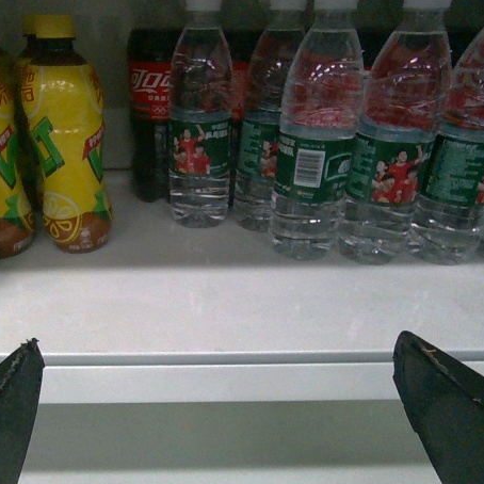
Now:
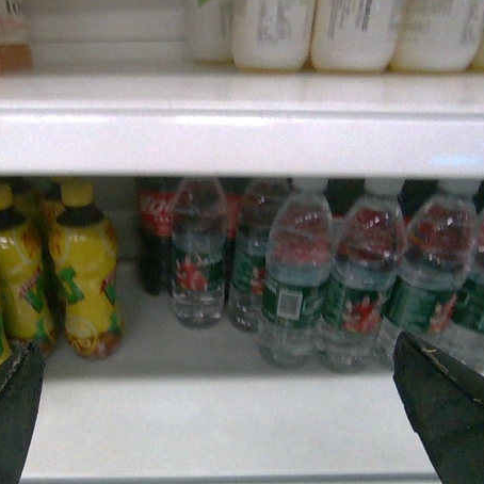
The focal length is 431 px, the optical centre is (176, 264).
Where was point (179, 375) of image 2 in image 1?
[177, 266]
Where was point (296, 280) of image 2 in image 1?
[318, 134]
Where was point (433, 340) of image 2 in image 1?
[480, 216]
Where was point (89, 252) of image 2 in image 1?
[68, 100]
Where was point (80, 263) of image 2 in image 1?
[58, 116]
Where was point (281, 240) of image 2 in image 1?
[300, 84]
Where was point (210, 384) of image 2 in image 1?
[214, 273]
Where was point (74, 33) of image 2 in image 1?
out of view
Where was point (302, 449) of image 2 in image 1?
[327, 330]
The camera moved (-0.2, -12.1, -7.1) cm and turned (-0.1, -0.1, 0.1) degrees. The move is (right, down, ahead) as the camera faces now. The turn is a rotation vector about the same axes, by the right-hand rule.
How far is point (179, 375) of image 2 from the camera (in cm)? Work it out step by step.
Match in image 1: (177, 266)
Lens distortion: small
Corrected for the turn = (177, 266) rotated by (0.1, 0.1, -0.1) degrees = (178, 265)
Shift in y = 265 - 375 = -110 px
Pixels from centre = 265 - 264 = 1 px
Depth = (focal length * move down - pixels from centre * move ahead) / shift = (431 * (-12.1) - 1 * (-7.1)) / (-110) = (-5215.1 - (-7.1)) / (-110) = -5208 / (-110) = 47.3 cm
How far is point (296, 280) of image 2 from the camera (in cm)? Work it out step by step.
Match in image 1: (318, 134)
Lens distortion: small
Corrected for the turn = (318, 134) rotated by (0.1, 0.1, -0.1) degrees = (319, 133)
Shift in y = 133 - 280 = -147 px
Pixels from centre = 133 - 264 = -131 px
Depth = (focal length * move down - pixels from centre * move ahead) / shift = (431 * (-12.1) - (-131) * (-7.1)) / (-147) = (-5215.1 - 930.1) / (-147) = -6145.2 / (-147) = 41.8 cm
